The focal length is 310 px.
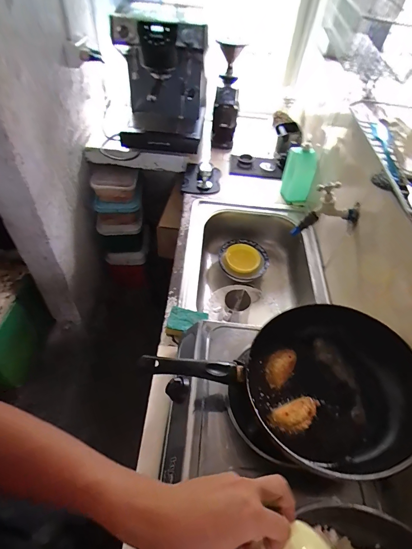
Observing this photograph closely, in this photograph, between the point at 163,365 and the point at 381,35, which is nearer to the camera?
the point at 163,365

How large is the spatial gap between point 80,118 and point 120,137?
177mm

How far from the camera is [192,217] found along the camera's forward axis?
105.6 cm

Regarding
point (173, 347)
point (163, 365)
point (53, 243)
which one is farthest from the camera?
point (53, 243)

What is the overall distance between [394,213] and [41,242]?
3.652 ft

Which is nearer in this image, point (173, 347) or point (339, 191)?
point (173, 347)

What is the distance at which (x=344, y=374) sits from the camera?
1.927 feet

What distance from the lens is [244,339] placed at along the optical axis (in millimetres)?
666

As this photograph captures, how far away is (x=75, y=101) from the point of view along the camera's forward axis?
1.177 meters

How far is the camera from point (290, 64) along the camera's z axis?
1369mm

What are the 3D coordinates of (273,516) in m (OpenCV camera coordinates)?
(0.060, 0.216, 0.278)

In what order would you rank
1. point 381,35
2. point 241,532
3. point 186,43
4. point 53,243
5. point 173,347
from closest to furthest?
point 241,532 → point 173,347 → point 186,43 → point 53,243 → point 381,35

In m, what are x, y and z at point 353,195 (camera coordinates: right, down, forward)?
(0.482, -0.257, 1.018)

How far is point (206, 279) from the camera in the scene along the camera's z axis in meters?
1.088

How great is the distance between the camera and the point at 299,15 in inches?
48.85

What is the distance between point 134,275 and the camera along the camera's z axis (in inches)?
64.95

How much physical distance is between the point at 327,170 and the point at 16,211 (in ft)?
3.446

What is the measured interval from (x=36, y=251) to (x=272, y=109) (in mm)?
1220

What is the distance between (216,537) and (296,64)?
162.9 centimetres

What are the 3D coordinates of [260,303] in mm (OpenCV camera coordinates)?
(182, 95, 1034)

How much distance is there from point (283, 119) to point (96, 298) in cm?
123.0

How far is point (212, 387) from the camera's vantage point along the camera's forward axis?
0.676 metres

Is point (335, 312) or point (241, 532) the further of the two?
point (335, 312)
